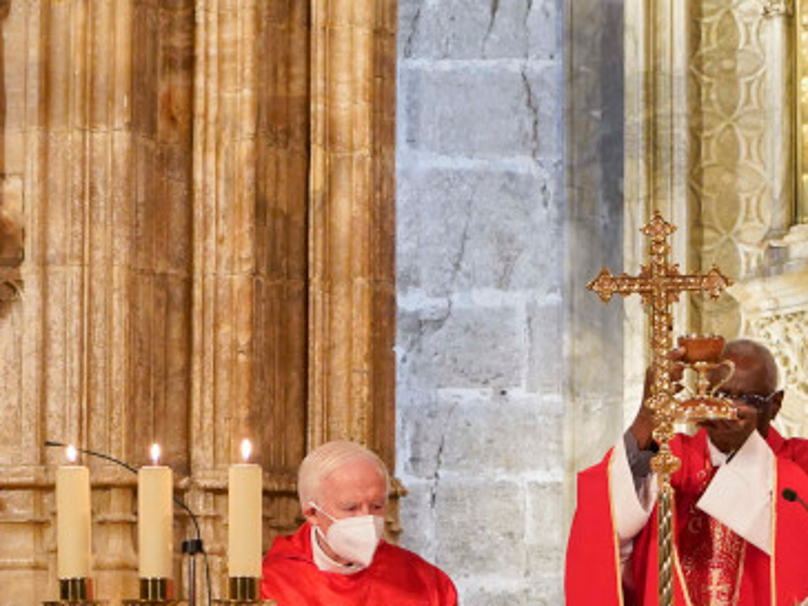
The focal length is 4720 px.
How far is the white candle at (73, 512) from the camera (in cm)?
886.7
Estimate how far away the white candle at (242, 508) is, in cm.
868.7
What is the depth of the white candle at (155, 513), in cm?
872.7
